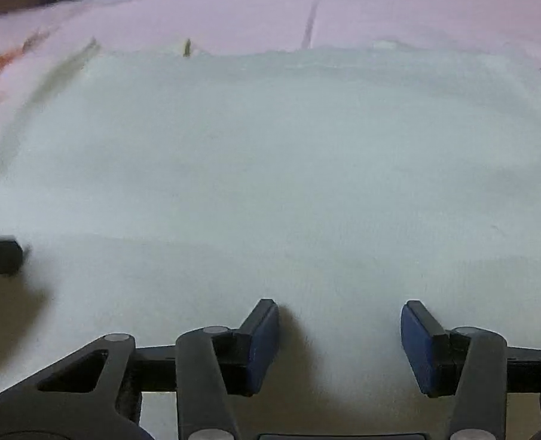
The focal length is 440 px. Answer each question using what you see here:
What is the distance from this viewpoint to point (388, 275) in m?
0.170

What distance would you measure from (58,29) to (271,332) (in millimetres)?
441

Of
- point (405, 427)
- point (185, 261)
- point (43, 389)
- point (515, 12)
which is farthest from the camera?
point (515, 12)

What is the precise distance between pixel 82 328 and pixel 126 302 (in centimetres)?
2.4

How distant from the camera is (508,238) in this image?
0.168 m

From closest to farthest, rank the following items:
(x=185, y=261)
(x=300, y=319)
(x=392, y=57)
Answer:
(x=300, y=319) → (x=185, y=261) → (x=392, y=57)

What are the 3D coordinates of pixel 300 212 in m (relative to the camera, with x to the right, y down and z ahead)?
(0.013, -0.003, 0.200)

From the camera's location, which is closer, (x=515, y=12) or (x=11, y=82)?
(x=515, y=12)

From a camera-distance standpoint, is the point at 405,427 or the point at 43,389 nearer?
the point at 43,389

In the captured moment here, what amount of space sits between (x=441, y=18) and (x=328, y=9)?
94mm

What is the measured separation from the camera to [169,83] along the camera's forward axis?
290mm

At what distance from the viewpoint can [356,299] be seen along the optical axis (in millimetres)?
165

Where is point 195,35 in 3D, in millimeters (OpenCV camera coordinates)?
(-66, -151, 345)

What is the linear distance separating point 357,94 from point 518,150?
0.098 m

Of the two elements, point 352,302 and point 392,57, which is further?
point 392,57

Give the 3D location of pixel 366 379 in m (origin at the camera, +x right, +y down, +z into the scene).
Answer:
(0.029, 0.051, 0.134)

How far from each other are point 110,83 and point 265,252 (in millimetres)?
198

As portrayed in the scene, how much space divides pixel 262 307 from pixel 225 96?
6.64 inches

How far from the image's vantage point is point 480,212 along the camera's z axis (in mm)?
181

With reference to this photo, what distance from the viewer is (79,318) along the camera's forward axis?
0.182 meters

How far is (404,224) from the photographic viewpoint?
185 mm

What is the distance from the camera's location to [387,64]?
0.265 metres

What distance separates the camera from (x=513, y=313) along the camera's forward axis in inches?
5.62
